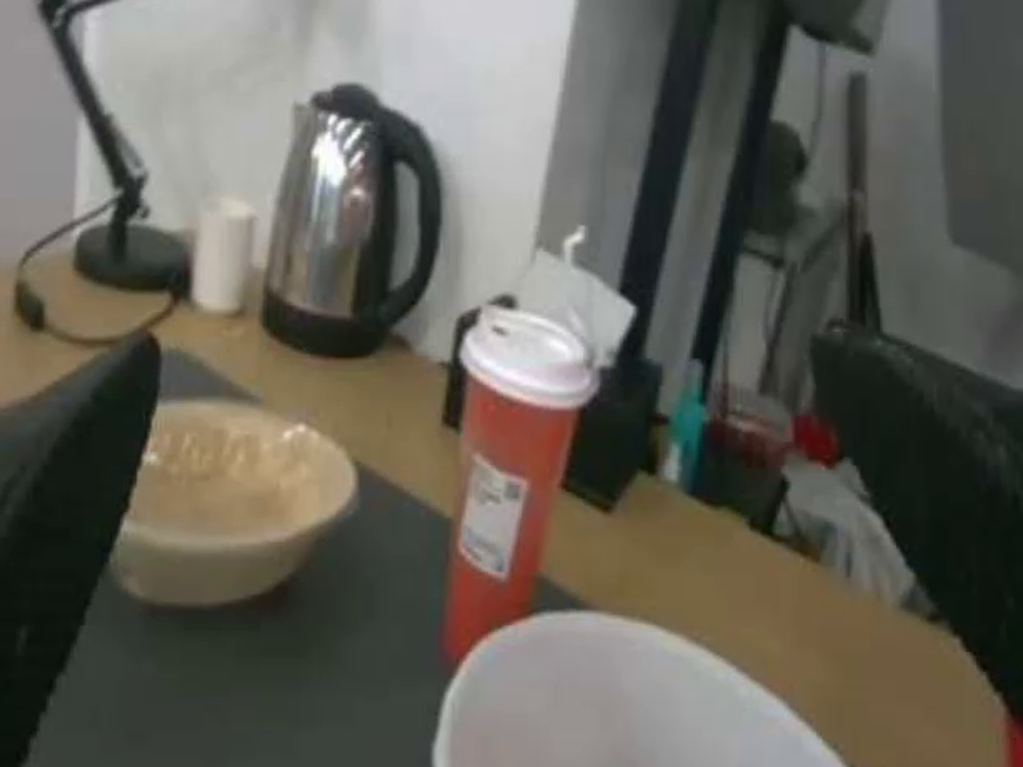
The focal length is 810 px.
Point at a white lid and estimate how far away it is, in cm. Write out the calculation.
Pixel: (530, 359)
Opposite edges: (469, 332), (596, 387)
Size in pixels = √((596 − 469)² + (387 − 332)²) = 138 px
True size ≈ 8.8 cm
Depth = focal length × true size / size in pixels = 810 × 8.8 / 138 = 51.7 cm
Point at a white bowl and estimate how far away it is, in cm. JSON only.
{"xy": [575, 704], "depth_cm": 48.9}
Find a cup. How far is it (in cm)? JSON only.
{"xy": [225, 229], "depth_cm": 97.5}
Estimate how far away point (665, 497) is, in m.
0.875
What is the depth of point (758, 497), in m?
1.307
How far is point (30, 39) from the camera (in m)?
1.314
